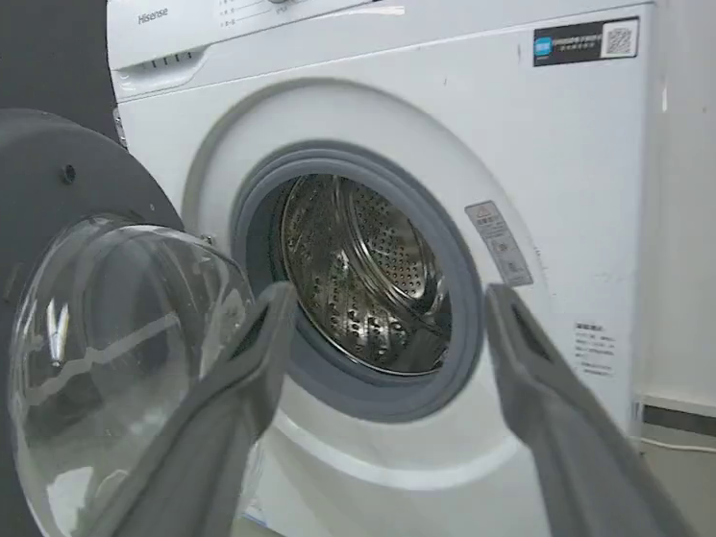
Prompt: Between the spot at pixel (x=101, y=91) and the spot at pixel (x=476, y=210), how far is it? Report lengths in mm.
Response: 1146

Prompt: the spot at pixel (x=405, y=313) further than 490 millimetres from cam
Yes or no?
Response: Yes

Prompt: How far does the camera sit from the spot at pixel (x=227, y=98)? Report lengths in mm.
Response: 504

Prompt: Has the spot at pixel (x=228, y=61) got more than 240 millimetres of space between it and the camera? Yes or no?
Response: Yes

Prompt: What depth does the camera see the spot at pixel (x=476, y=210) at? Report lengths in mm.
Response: 408

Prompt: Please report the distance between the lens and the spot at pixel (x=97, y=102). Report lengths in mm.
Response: 1172

